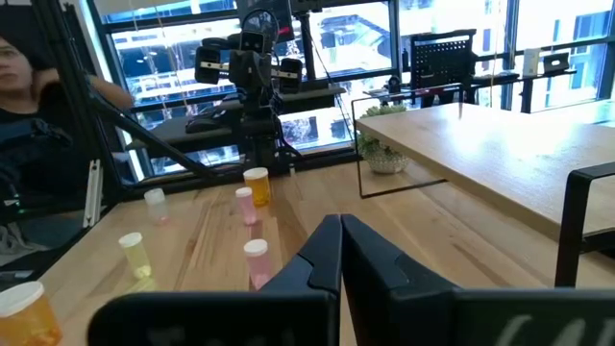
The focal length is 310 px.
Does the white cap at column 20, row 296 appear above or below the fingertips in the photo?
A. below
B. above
A

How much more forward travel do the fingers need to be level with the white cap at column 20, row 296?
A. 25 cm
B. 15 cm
B

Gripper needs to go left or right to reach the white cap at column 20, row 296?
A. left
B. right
A

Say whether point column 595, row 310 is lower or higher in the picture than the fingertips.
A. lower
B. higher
A

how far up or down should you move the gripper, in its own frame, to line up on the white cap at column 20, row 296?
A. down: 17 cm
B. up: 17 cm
A

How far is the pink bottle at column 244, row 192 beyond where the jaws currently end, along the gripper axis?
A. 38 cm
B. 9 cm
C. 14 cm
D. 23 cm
A

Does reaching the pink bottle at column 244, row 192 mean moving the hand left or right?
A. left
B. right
A

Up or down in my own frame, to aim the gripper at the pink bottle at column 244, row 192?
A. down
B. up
A

